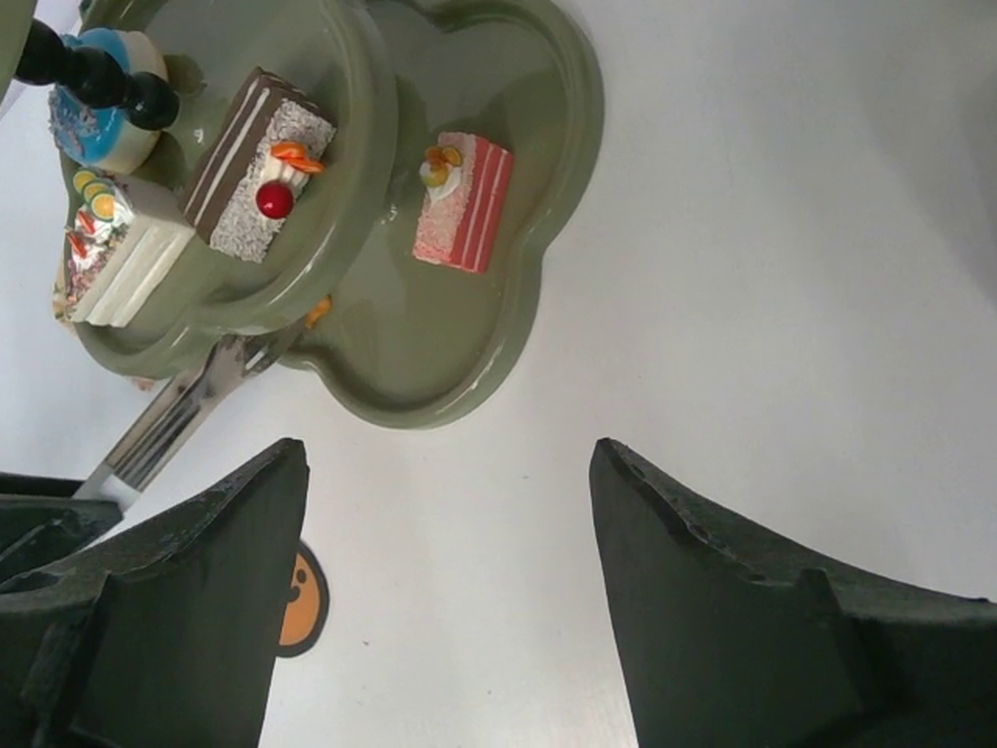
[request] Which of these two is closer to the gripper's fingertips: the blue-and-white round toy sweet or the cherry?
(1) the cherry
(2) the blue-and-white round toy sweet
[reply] (1) the cherry
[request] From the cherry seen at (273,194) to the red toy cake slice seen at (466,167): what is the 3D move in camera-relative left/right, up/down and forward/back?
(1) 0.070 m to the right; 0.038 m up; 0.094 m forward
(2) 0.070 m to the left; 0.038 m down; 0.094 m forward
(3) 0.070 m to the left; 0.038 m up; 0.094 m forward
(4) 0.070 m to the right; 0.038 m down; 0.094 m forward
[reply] (1) 0.070 m to the right; 0.038 m up; 0.094 m forward
